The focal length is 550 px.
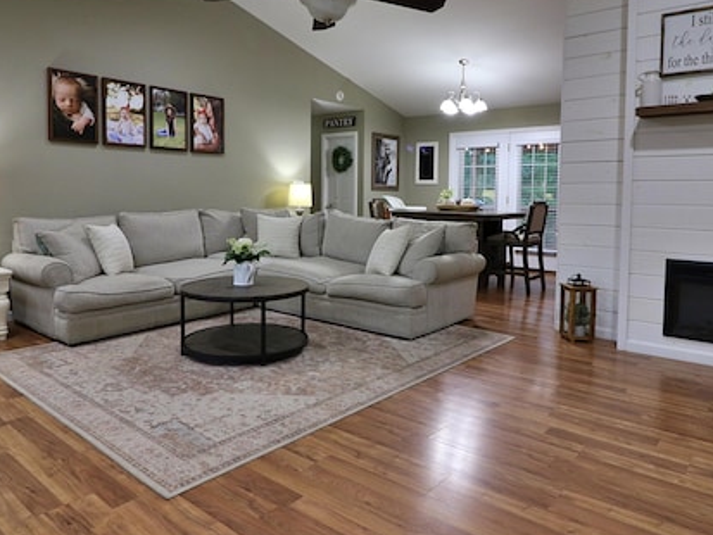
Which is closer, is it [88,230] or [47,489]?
[47,489]

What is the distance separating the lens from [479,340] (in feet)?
14.2

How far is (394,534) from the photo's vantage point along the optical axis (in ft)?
6.33

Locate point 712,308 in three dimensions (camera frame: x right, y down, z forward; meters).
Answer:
(2.41, 0.27, 3.83)

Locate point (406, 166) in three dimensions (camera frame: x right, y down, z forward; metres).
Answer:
(0.86, -1.75, 9.43)

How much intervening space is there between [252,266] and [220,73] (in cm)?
327

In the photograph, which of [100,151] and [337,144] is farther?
[337,144]

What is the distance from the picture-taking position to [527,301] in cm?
596

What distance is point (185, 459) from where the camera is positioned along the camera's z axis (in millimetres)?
2376

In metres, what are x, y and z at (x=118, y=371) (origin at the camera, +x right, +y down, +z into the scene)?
(-1.47, 0.64, 3.42)

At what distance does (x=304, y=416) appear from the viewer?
284 centimetres

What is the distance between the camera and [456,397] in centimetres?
316

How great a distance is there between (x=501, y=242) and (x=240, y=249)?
3.80m

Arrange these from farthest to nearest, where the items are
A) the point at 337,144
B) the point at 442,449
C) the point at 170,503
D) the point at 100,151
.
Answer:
the point at 337,144 > the point at 100,151 > the point at 442,449 > the point at 170,503

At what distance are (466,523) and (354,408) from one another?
1.05 meters

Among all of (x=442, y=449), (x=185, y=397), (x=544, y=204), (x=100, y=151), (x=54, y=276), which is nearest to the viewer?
(x=442, y=449)

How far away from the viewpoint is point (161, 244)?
5.11 metres

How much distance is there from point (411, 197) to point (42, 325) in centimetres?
645

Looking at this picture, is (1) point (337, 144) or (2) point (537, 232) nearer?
(2) point (537, 232)

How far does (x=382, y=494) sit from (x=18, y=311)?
372 centimetres

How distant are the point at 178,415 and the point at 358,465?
1.00 m

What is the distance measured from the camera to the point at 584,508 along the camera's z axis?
6.94 ft

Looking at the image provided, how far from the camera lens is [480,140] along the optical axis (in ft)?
28.4
